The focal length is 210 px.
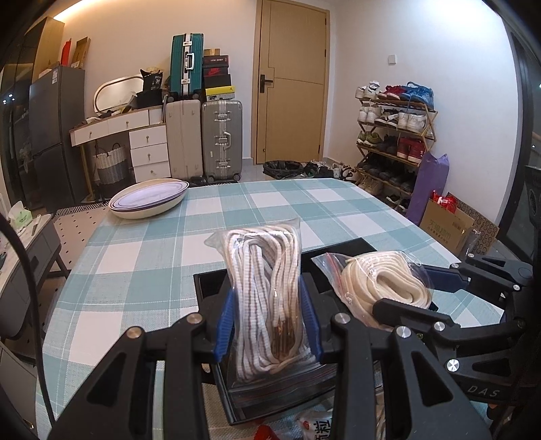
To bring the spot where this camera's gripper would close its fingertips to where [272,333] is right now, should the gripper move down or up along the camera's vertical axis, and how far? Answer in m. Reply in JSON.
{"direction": "down", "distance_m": 0.025}

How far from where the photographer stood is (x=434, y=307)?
0.12 m

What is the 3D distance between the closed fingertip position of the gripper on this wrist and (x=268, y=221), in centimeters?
25.1

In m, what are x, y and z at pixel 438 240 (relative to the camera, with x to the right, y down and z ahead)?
(1.000, 0.090, 0.928)

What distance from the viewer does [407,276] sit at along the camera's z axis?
128 mm

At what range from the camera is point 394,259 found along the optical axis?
0.14m

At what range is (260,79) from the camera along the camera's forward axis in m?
1.82

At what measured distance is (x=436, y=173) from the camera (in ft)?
3.15

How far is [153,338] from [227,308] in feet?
0.12

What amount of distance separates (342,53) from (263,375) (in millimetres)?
2731

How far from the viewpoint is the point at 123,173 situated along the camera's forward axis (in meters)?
1.52

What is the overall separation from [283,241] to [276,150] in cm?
238.5

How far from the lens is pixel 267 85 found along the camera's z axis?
6.172 feet

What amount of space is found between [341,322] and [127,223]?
0.42 m

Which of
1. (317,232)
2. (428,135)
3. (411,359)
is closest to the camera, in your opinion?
(411,359)

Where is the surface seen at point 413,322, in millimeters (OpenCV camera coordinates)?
(84, 57, 90)

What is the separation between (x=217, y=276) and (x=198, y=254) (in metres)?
0.14

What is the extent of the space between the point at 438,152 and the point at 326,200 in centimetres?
130.6

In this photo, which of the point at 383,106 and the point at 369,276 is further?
the point at 383,106

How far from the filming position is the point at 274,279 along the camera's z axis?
0.12 metres

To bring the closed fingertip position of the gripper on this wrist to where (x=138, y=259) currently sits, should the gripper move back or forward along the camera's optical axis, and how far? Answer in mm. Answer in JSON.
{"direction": "forward", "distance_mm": 136}

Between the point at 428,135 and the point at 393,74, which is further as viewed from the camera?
the point at 393,74

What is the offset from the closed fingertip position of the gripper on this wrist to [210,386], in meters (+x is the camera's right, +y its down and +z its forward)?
(-0.050, 0.104, 0.003)

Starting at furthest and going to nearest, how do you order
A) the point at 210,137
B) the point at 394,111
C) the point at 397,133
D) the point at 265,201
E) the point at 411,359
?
the point at 210,137, the point at 397,133, the point at 394,111, the point at 265,201, the point at 411,359

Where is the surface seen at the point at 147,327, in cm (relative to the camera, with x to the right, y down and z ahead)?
(-13.1, 10.9, 17.5)

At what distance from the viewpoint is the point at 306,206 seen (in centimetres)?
44.3

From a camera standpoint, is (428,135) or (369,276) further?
(428,135)
